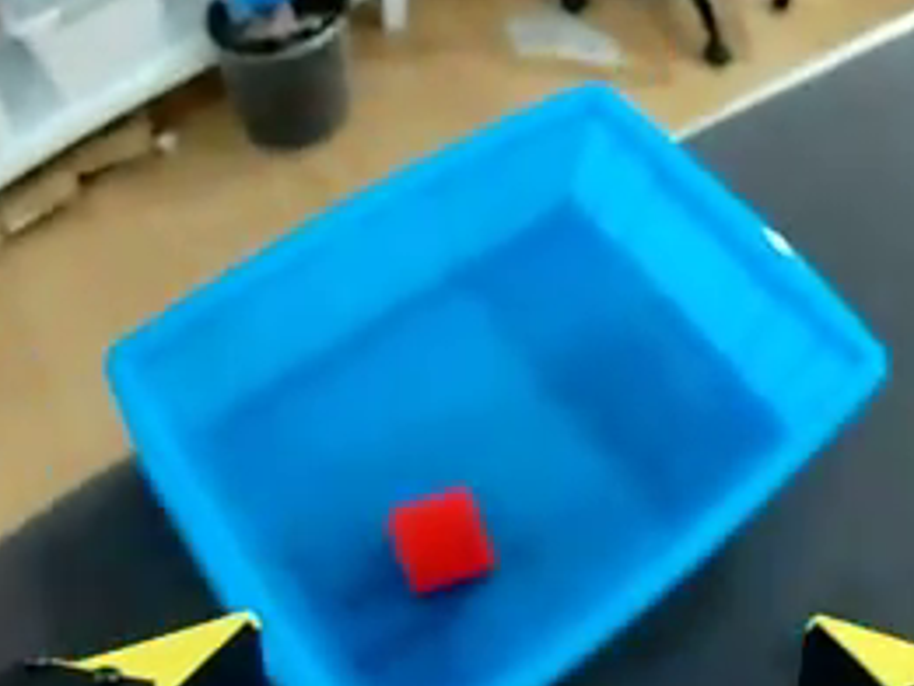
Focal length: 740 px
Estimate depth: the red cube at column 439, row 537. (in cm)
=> 24.4cm
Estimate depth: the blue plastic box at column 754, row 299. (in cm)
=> 28.5cm
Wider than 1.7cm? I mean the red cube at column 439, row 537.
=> yes
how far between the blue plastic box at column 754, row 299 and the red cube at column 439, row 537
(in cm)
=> 15.2cm
